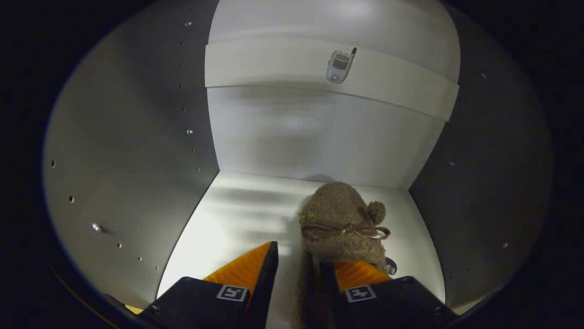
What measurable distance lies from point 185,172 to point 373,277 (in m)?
0.220

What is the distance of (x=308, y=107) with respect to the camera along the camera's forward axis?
0.651ft

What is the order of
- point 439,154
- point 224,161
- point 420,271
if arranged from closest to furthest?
1. point 420,271
2. point 439,154
3. point 224,161

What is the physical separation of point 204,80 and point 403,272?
366mm

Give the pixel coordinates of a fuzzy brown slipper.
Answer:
(341, 216)

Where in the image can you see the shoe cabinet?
(130,176)

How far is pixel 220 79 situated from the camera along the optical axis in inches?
7.16

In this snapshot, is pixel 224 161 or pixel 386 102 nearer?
pixel 386 102

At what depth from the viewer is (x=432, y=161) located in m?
0.204

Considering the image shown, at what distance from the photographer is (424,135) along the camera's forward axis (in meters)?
0.193

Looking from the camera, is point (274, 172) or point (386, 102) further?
point (274, 172)

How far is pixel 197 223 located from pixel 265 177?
132mm

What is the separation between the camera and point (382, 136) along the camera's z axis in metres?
0.207

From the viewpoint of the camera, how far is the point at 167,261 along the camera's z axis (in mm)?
136

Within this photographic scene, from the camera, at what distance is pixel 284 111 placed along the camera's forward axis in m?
0.205

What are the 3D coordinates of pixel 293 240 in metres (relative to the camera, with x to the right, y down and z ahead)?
(0.000, 0.099, 0.184)

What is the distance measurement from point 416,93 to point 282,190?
24.0cm

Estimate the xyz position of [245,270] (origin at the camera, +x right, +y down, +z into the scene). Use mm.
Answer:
(-30, 73, 87)

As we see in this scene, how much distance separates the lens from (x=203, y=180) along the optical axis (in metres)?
0.234
